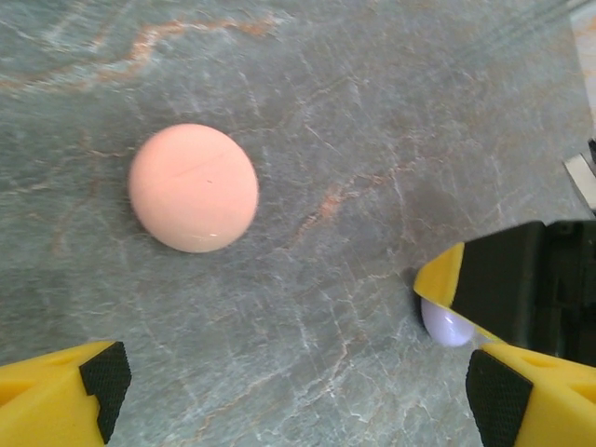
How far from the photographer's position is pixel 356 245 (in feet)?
0.670

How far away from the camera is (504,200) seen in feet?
1.058

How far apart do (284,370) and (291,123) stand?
12.1cm

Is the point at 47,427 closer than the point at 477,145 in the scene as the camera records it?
Yes

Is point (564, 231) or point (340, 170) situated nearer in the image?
point (564, 231)

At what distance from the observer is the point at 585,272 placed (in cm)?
14.7

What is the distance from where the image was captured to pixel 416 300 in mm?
228

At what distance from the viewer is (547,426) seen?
0.061 metres

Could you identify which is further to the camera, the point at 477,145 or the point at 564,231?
the point at 477,145

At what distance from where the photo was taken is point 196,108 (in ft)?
0.526

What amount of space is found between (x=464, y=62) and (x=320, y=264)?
25.4 centimetres

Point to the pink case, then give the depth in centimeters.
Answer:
(193,188), 13.0 centimeters

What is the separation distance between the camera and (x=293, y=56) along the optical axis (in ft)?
0.659

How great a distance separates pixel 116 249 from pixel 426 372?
0.188 meters

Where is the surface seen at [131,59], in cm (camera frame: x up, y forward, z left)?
(6.7, 14.7, 6.5)

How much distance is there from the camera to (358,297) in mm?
198

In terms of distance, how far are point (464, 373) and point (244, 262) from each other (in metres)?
0.179

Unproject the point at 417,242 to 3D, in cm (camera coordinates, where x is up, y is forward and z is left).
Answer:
(-1.2, 23.8, -8.1)
